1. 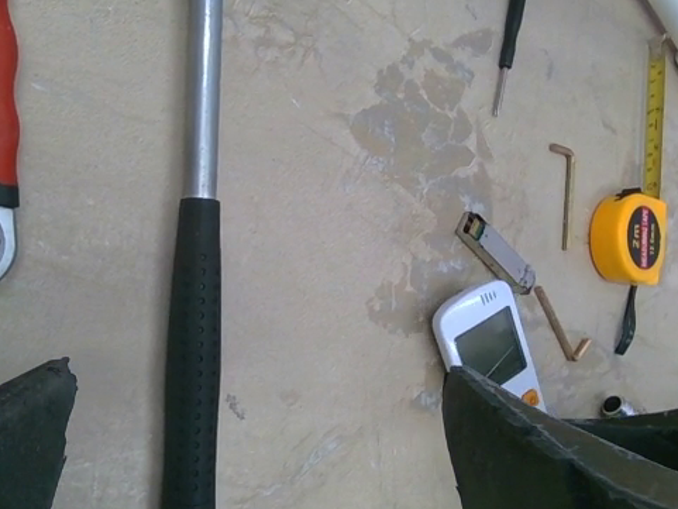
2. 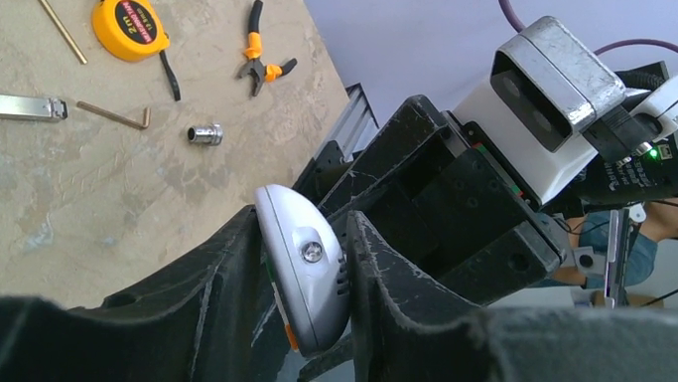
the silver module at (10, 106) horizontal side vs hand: left
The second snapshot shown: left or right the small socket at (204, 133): left
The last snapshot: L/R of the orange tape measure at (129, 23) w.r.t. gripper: left
